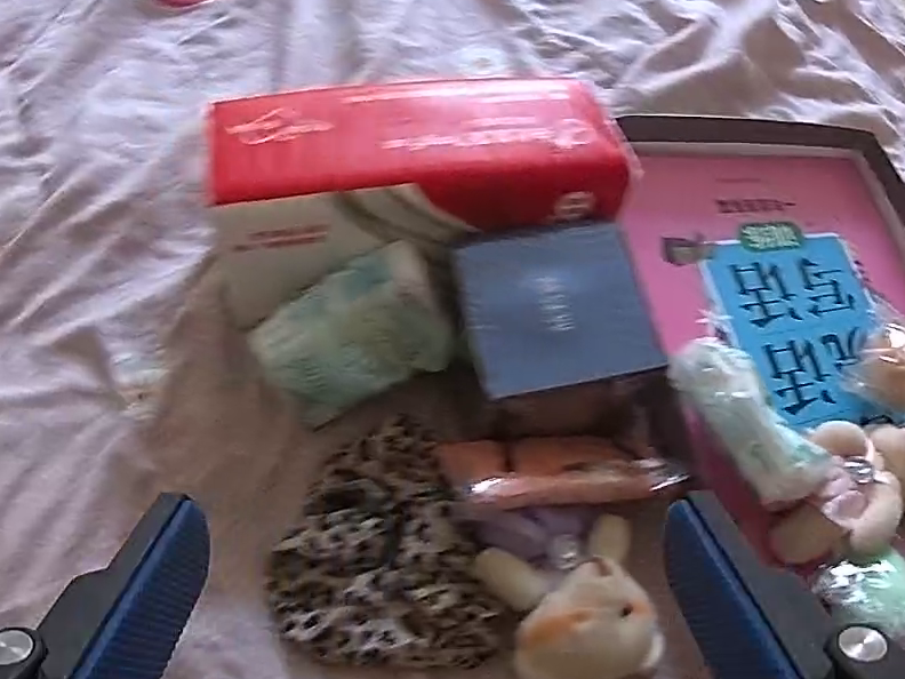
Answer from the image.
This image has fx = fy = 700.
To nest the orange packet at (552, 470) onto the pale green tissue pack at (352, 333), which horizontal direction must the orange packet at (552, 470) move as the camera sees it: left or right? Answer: left
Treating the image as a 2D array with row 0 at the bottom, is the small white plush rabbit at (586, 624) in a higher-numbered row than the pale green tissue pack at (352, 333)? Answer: no
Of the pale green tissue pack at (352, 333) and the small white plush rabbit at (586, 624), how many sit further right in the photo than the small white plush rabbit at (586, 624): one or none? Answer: none
